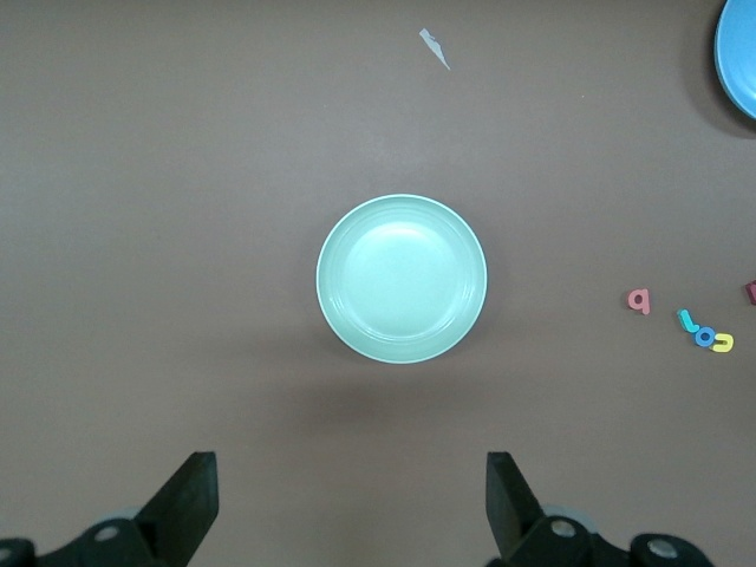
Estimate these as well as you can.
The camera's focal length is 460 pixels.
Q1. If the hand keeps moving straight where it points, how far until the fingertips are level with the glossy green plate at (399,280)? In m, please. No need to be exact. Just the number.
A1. 0.39

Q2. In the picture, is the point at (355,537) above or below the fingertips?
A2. below

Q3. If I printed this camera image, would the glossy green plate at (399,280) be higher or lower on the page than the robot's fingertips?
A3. higher

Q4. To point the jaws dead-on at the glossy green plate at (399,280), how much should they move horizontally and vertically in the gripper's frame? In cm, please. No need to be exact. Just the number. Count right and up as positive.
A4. +3, +4

